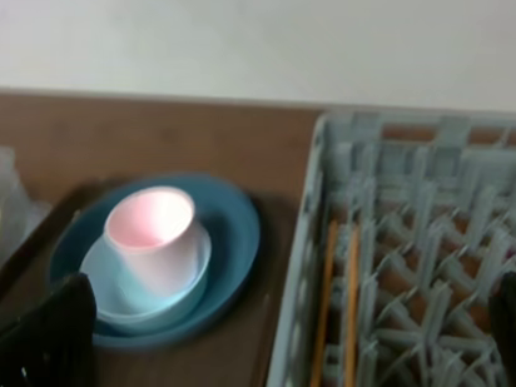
With the camera unmoved, the horizontal direction the light-blue bowl at (117, 284) must move in to be centred is right.
To be in the horizontal centre of the wrist-camera image, the pink cup would need to be nudged to the right.
